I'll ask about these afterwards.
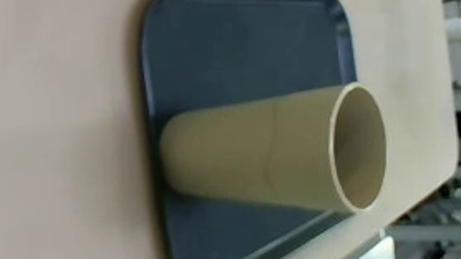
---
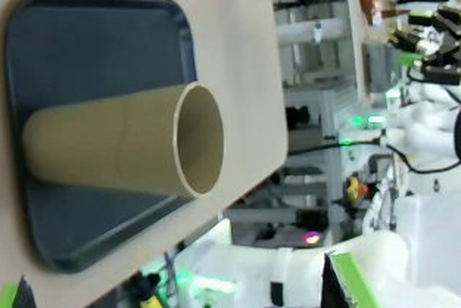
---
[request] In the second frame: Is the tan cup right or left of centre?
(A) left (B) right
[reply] (A) left
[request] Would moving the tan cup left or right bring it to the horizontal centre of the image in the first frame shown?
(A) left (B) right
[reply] (A) left
